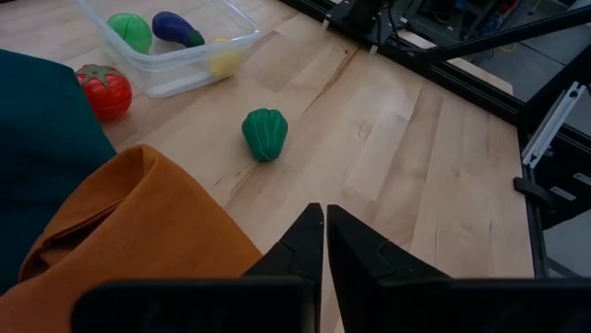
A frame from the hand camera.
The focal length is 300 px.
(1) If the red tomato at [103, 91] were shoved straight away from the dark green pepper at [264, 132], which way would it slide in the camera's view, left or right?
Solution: left
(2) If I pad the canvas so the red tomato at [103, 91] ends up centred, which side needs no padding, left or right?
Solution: right
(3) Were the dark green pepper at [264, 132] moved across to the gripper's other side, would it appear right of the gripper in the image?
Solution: yes
